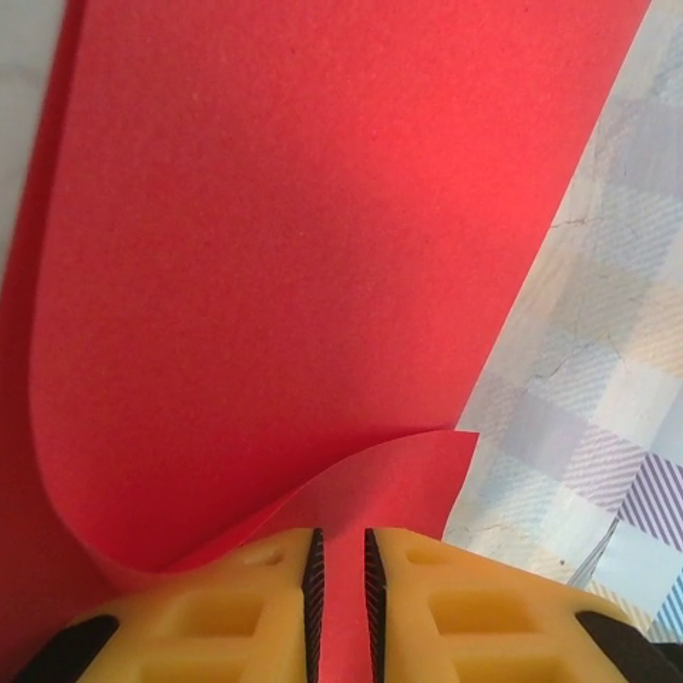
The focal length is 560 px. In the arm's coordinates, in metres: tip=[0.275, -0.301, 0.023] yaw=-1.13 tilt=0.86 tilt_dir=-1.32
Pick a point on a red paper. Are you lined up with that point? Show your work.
Red paper: at (289, 256)
Where the gripper would land if lowered straight down: (320, 538)
Gap right in the picture ≈ -0.001 m
Gap up in the picture ≈ 0.052 m
Picture right, in the arm's axes = (cos(yaw), sin(yaw)) = (cos(-1.13), sin(-1.13)) = (0.427, -0.904)
Picture up, in the arm's axes = (-sin(yaw), cos(yaw)) = (0.904, 0.427)
Move = gap right · picture right + gap up · picture up = -0.001 · (0.427, -0.904) + 0.052 · (0.904, 0.427) = (0.047, 0.023) m
Goal = tip + move = (0.275, -0.301) + (0.047, 0.023) = (0.322, -0.278) m
Length of the move = √(0.047² + 0.023²) = 0.052 m
Lined up (within 0.02 m)? 0.052 ≥ 0.02, so no
